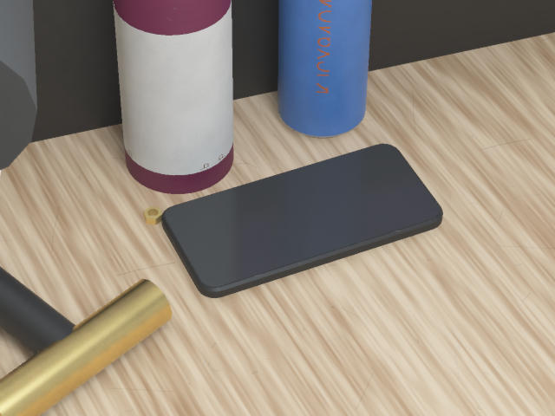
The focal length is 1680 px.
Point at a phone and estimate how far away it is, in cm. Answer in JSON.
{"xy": [299, 219], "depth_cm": 94.1}
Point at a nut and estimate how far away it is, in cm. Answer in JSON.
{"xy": [151, 212], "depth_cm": 95.3}
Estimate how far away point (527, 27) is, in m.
1.067
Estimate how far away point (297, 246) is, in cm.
92.6
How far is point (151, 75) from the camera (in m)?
0.908
